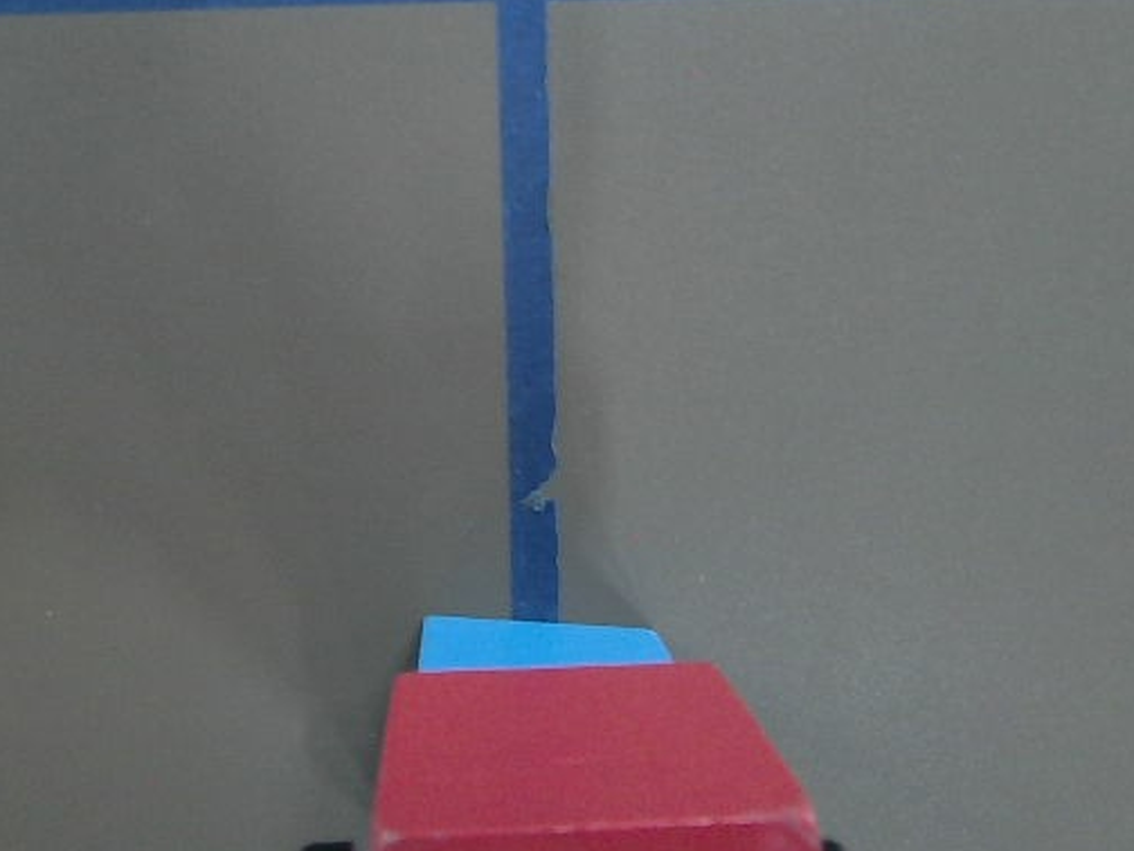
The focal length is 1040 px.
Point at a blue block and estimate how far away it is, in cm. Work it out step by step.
Location: (536, 645)
Edge pixels: (421, 643), (662, 643)
Span in the image = 662 - 421 = 241 px
True span ≈ 4.9 cm
Distance = focal length * true span / span in the image = 1040 * 4.9 / 241 = 21.1 cm
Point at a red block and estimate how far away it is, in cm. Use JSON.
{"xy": [583, 757], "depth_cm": 13.3}
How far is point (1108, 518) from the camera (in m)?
0.214
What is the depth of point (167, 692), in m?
0.213
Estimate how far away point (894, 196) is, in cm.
21.1
